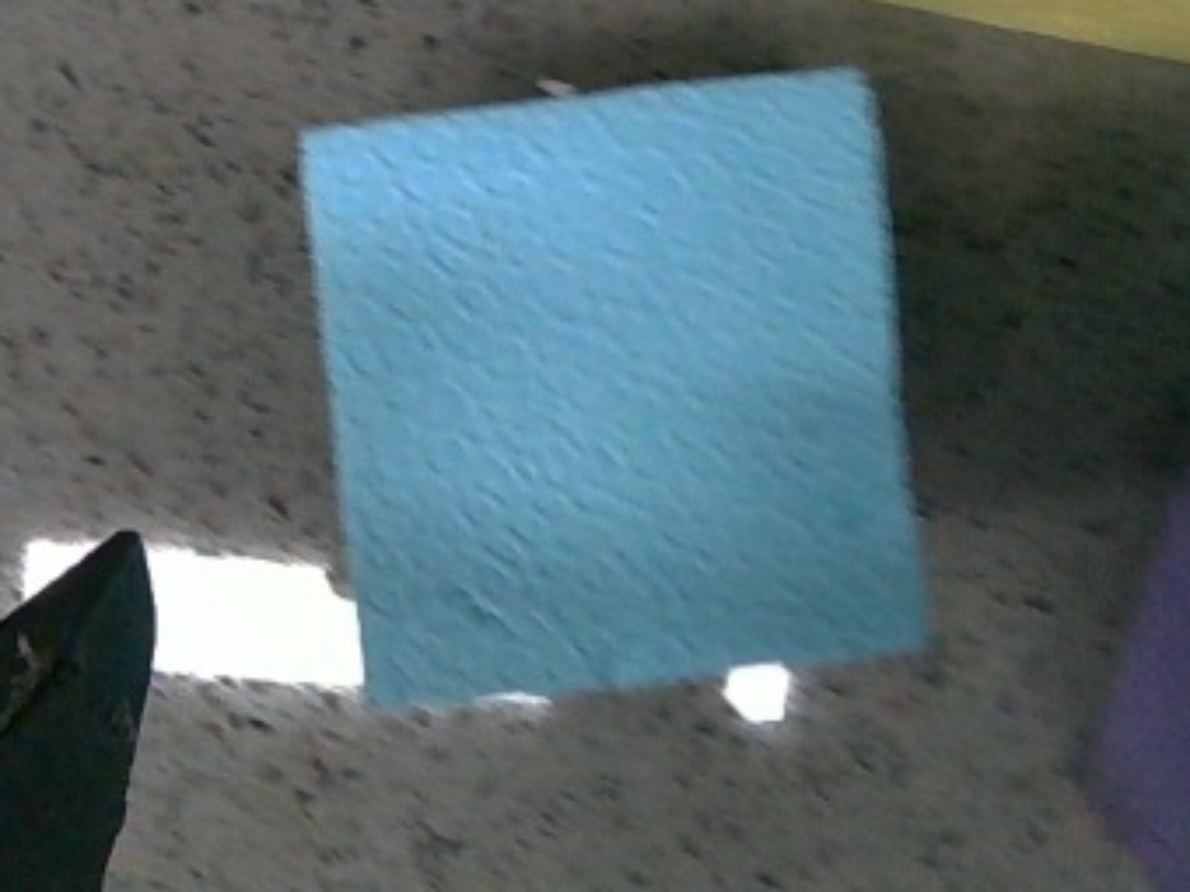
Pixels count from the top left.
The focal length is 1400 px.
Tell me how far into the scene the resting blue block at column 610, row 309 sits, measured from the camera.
13 centimeters
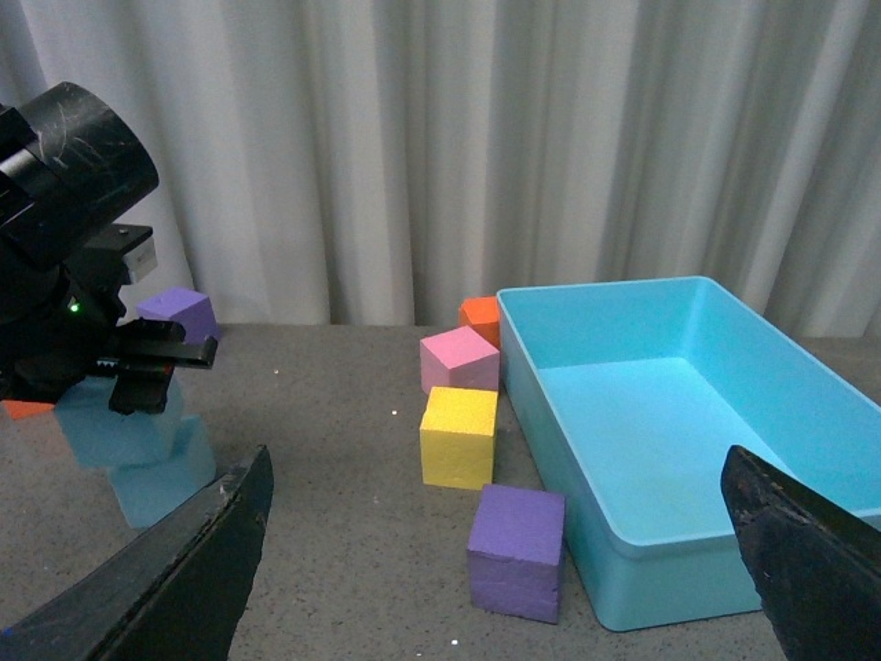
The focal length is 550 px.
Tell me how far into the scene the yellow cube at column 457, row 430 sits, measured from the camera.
43 centimeters
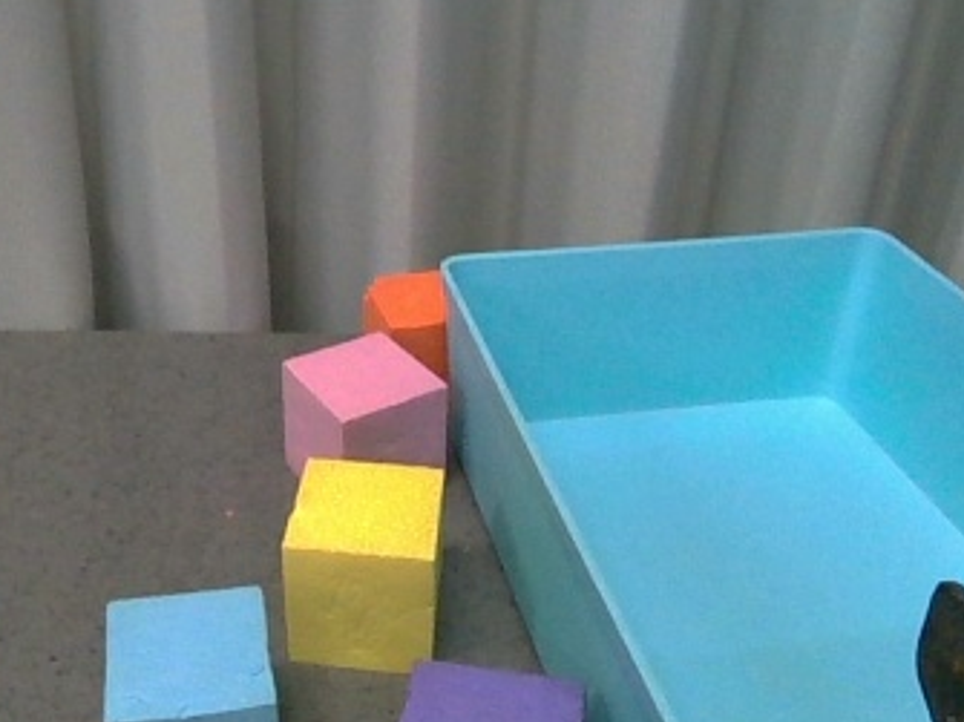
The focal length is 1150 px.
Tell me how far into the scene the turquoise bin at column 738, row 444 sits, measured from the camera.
60 centimeters
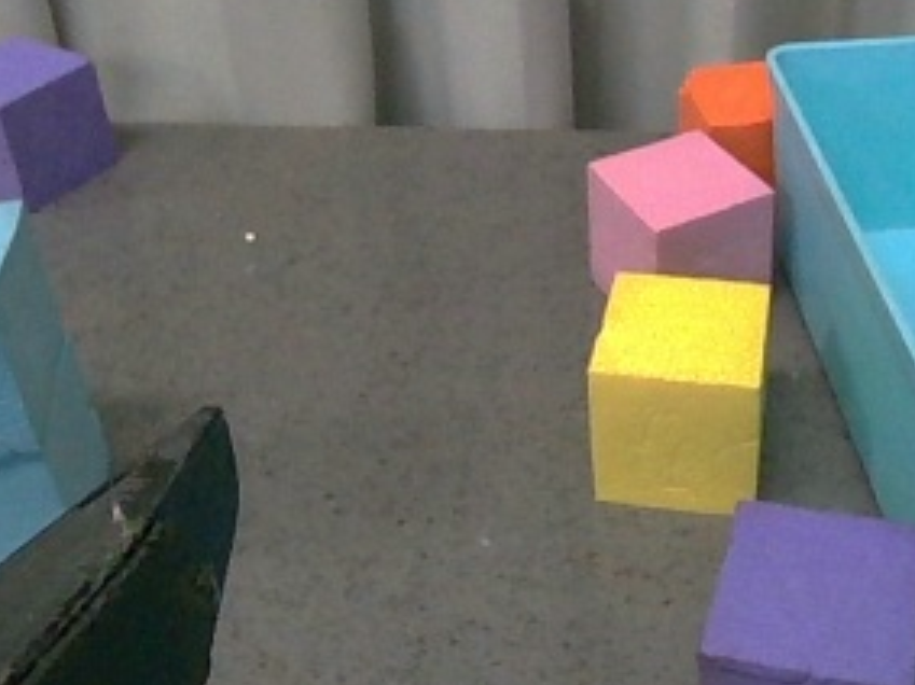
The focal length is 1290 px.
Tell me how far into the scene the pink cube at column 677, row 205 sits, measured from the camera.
53 centimeters
